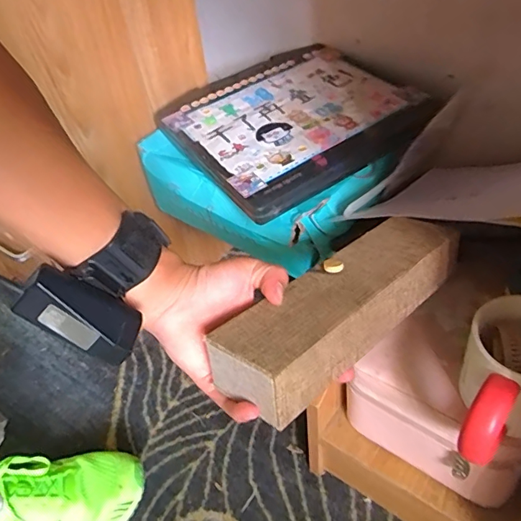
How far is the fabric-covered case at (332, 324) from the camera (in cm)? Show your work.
Edges: (229, 395), (423, 221)
Physical span ≈ 20.0 cm
Span in the image = sqrt((423 - 229)^2 + (395 - 221)^2) = 261 px
Focal length ≈ 490 px
Depth = focal length * physical span / span in the image = 490 * 20.0 / 261 = 37.5 cm
